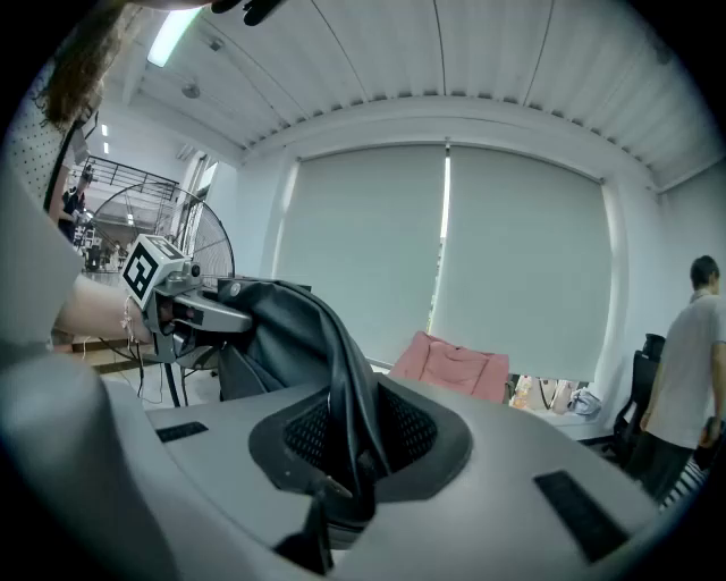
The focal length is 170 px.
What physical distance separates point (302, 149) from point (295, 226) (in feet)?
3.151

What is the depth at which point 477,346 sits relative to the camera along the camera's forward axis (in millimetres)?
1147

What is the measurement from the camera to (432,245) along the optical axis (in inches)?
50.05

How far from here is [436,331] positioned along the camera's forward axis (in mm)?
1260

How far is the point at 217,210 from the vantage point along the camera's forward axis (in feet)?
6.955

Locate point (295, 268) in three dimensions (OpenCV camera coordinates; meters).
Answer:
(-0.731, -0.218, 1.729)

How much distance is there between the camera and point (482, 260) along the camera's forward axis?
114.2 centimetres

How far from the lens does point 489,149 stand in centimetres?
106.6

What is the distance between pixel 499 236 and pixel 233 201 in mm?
3160

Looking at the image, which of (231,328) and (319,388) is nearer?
(319,388)

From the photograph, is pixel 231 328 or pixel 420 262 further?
pixel 420 262

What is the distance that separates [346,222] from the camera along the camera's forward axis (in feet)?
5.015

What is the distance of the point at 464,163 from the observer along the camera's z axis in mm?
1160

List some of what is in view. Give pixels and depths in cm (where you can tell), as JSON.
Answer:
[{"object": "bag", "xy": [311, 339]}, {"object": "seat", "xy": [453, 365], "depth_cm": 94.1}]

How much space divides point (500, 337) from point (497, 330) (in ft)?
0.207

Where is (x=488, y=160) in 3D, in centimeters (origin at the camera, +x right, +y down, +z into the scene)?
(106.9, -111.3, 108.3)

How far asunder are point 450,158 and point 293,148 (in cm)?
174.7

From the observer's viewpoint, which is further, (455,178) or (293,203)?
(293,203)
